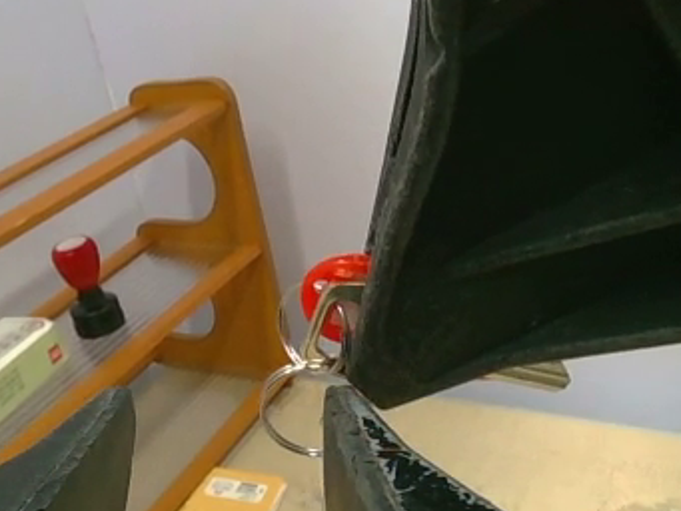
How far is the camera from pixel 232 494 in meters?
0.63

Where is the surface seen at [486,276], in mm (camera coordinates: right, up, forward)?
(23, -3, 125)

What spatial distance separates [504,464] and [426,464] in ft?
1.81

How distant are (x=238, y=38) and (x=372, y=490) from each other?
650 mm

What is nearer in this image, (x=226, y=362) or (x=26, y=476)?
(x=26, y=476)

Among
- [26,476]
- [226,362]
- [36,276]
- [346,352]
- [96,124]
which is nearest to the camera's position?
[26,476]

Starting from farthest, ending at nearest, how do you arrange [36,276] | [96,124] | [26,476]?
[36,276] → [96,124] → [26,476]

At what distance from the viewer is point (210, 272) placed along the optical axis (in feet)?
2.17

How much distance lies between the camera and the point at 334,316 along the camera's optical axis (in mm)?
146

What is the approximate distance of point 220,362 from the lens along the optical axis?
794 mm

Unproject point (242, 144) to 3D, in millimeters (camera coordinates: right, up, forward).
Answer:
(-83, 93, 655)

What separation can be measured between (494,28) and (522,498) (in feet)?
1.82

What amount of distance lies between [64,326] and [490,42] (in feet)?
1.92

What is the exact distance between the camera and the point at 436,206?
0.374ft

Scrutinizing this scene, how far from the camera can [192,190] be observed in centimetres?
75.2

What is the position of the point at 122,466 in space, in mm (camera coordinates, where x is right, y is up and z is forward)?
(-37, -36, 128)

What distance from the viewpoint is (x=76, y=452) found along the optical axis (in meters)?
0.10

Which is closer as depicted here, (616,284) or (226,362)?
(616,284)

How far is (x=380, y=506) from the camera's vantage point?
0.288ft

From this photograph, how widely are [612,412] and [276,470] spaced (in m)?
0.29

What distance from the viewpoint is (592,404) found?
69.5 cm

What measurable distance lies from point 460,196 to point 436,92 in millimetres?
21

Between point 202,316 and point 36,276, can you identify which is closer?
point 36,276
